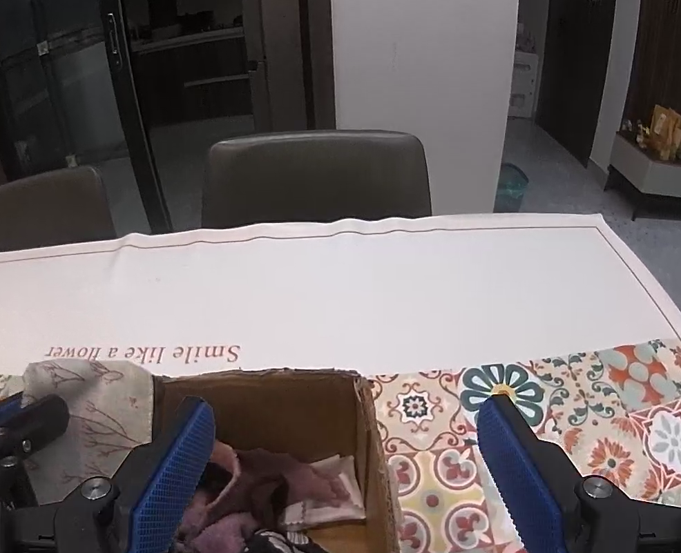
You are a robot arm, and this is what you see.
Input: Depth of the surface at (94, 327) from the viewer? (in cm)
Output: ~50 centimetres
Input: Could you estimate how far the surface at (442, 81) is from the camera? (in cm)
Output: ~127 centimetres
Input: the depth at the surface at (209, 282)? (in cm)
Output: ~56 centimetres
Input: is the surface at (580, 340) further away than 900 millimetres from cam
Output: No
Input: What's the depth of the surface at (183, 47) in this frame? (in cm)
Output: ~286 centimetres
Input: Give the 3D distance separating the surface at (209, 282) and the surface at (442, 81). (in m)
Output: ~1.10 metres
